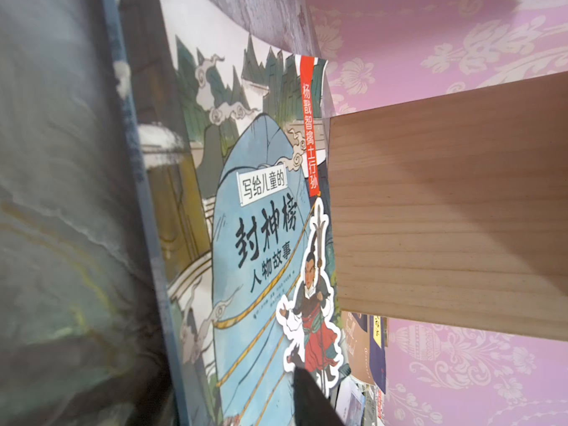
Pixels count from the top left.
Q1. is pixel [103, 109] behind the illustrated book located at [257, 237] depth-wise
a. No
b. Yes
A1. a

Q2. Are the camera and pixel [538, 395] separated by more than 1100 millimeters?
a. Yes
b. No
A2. b

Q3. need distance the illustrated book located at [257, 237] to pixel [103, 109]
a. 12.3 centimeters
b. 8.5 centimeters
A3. b

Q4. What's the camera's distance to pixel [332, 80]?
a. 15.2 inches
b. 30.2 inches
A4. a

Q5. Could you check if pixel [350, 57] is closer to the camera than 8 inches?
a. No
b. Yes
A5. a

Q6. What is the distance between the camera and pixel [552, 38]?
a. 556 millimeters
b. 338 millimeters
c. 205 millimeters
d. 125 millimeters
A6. b

